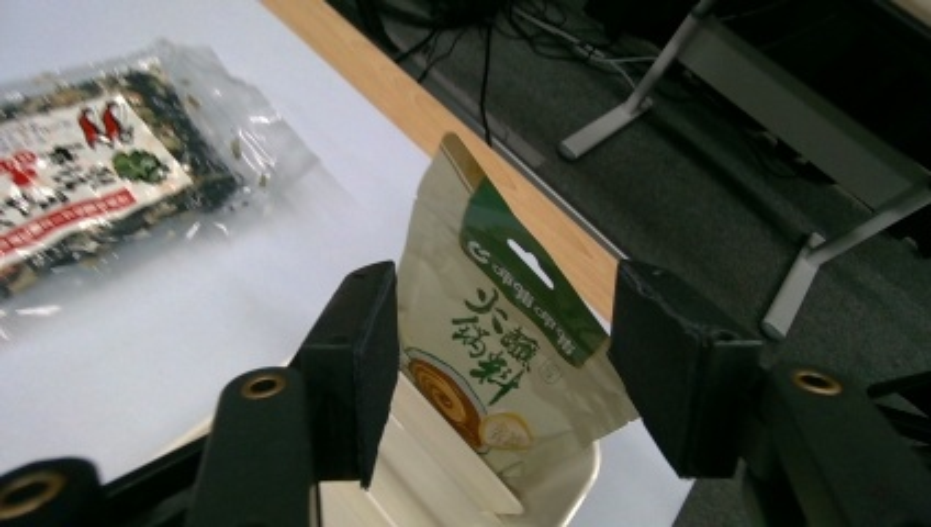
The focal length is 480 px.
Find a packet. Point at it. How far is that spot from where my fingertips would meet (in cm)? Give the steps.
Where the fingertips would meet: at (502, 291), depth ≈ 11.2 cm
Packet: at (506, 363), depth ≈ 21.1 cm
Forward = object depth − fingertip depth = 21.1 − 11.2 = 9.9 cm
Right of the fingertips ≈ 0.9 cm
Down from the fingertips ≈ 3.7 cm
Total distance = √(forward² + right² + down²) = √(9.9² + 0.9² + 3.7²) = 10.6 cm
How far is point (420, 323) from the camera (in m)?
0.23
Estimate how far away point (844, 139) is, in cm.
131.4
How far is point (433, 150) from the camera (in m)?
0.43
